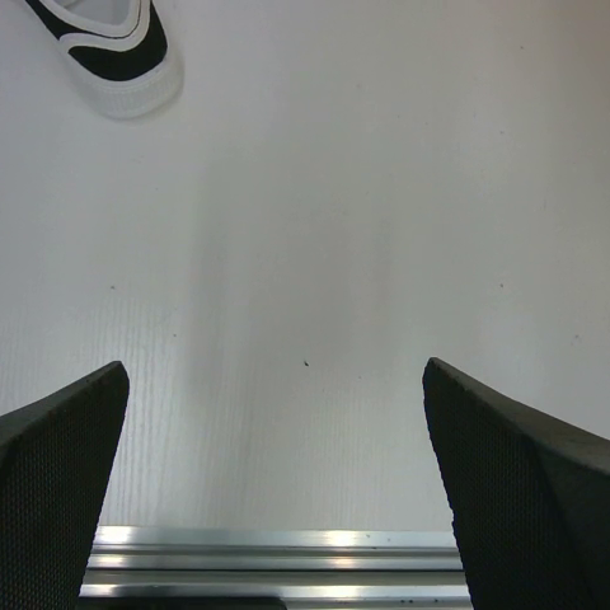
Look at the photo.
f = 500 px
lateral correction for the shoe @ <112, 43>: Left 10.4 centimeters
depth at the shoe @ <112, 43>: 32.1 centimeters
